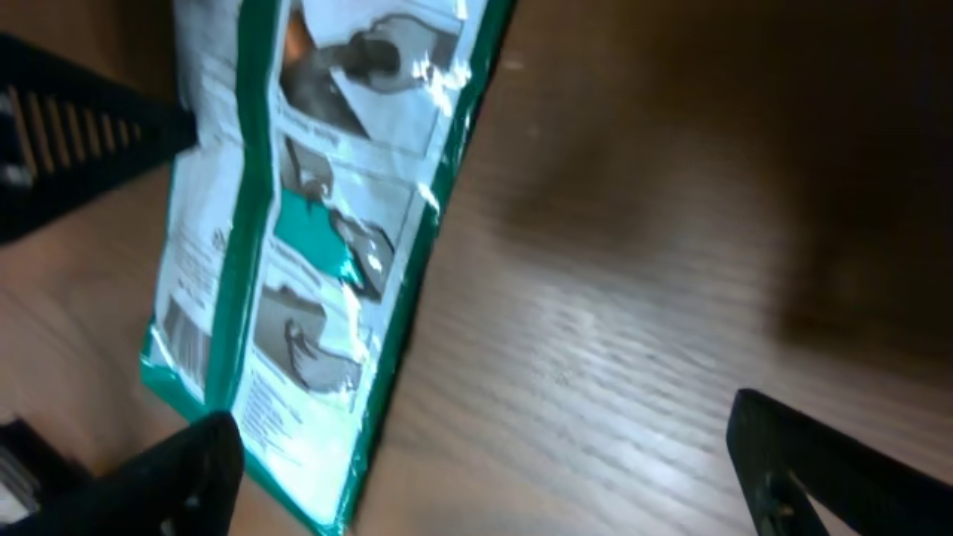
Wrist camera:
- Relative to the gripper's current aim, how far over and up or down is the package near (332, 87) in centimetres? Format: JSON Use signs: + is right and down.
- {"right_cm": -4.5, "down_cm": -5.9}
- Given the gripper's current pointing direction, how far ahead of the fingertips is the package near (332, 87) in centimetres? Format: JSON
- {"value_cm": 9.2}
